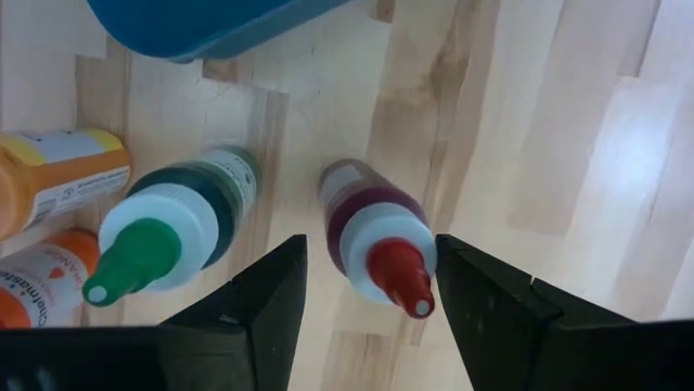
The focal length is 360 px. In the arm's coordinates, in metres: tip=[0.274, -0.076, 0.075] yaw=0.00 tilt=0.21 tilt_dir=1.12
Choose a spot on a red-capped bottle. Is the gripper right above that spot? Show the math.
Red-capped bottle: pixel (382, 248)
Spot straight below the gripper: (379, 254)
Error right in the picture ≈ -0.002 m
Error up in the picture ≈ 0.007 m
Picture right, in the arm's axes = (cos(yaw), sin(yaw)) = (cos(0.00), sin(0.00)) = (1.000, 0.000)
Picture up, in the arm's axes = (-sin(yaw), cos(yaw)) = (0.000, 1.000)
Move = error right · picture right + error up · picture up = -0.002 · (1.000, 0.000) + 0.007 · (0.000, 1.000) = (-0.002, 0.007) m
New position = tip + move = (0.274, -0.076) + (-0.002, 0.007) = (0.272, -0.069) m
Length of the move = √((-0.002)² + 0.007²) = 0.007 m
Lined up (within 0.02 m)? 0.007 < 0.02, so yes
